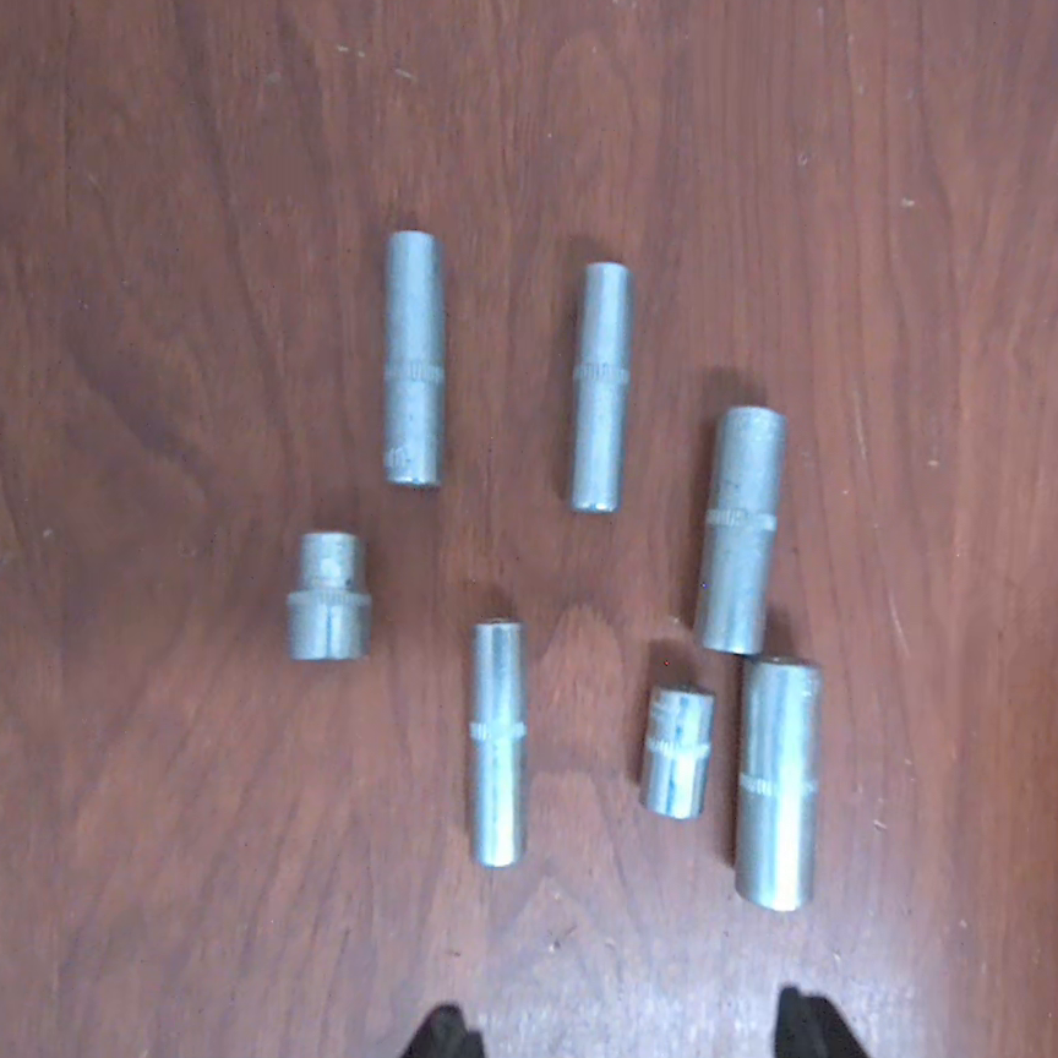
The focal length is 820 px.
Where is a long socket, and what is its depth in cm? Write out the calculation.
Position in the image: (496, 785)
Endpoints: (498, 621), (498, 867)
Apparent span = 867 - 621 = 246 px
Physical span ≈ 4.7 cm
Depth = focal length × physical span / apparent span = 820 × 4.7 / 246 = 15.7 cm
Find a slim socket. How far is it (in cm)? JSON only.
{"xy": [741, 519], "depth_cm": 17.1}
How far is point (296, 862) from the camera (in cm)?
17.1
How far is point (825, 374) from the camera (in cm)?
18.7
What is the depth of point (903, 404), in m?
0.19
